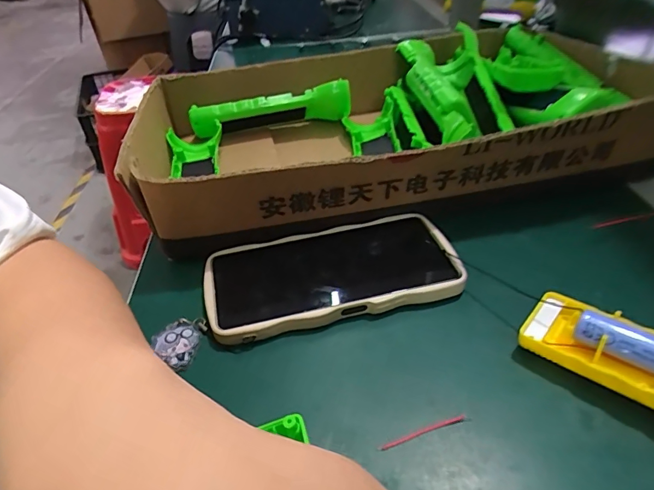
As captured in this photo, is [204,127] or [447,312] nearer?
[447,312]

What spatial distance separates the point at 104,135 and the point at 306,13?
74.2 cm

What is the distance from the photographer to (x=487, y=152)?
311 millimetres

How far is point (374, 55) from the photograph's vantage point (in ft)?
1.506

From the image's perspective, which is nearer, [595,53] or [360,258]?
[360,258]

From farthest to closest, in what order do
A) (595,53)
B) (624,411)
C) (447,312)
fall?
(595,53) → (447,312) → (624,411)

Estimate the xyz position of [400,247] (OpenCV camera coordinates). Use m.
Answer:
(0.055, 0.002, 0.343)

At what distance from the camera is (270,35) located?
0.760 metres

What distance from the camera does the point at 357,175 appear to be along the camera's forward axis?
0.305 metres

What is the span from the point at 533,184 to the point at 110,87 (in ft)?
4.421

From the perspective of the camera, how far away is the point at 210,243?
31.9 centimetres

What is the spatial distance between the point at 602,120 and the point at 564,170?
4.5 centimetres

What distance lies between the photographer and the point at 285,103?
0.443 m

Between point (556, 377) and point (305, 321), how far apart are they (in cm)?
14.2

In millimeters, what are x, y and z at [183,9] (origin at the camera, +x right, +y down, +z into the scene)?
(-697, -1141, 2109)

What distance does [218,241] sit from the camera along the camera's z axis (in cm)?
31.8

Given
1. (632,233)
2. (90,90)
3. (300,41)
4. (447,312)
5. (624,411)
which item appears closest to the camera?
(624,411)

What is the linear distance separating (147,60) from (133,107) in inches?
41.98

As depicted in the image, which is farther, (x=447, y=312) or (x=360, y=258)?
(x=360, y=258)

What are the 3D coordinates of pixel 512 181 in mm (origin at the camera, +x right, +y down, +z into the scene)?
(138, -48, 340)

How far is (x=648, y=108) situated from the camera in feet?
1.062

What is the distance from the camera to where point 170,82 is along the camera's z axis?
0.441m

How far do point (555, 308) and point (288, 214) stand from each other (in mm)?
178
